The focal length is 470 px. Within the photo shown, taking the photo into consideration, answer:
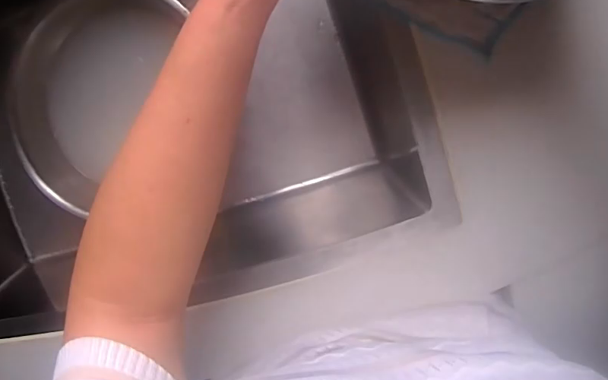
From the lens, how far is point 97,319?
0.813 ft

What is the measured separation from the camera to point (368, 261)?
0.409 metres

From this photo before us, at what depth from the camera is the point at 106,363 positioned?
0.225 metres

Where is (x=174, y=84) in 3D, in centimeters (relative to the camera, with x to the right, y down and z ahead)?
(-6.8, -5.3, 23.5)

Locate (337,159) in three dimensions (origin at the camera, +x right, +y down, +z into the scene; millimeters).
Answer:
(40, -36, 567)

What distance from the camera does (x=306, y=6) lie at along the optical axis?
20.71 inches

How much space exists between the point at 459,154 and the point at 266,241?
29.8 cm

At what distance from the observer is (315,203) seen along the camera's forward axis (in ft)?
1.912

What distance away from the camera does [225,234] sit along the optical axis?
0.615 metres

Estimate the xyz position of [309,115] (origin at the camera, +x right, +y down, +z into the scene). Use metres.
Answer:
(0.006, -0.090, 0.559)

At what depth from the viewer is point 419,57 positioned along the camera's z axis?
371mm

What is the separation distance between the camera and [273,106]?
0.561 m

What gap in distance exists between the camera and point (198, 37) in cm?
22.9
